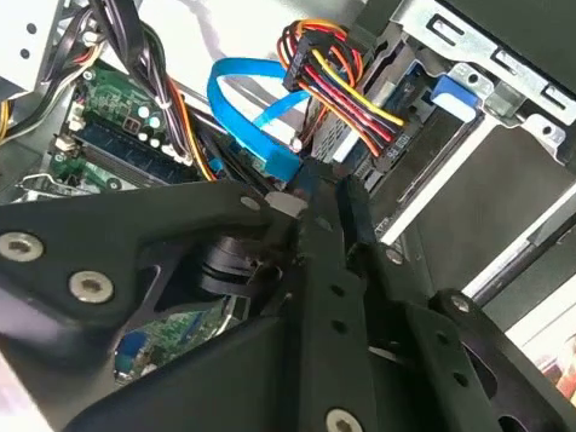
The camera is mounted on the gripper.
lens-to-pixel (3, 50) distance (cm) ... 17.3
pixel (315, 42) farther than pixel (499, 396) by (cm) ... 7.3
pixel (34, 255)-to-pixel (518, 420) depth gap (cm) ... 2.7
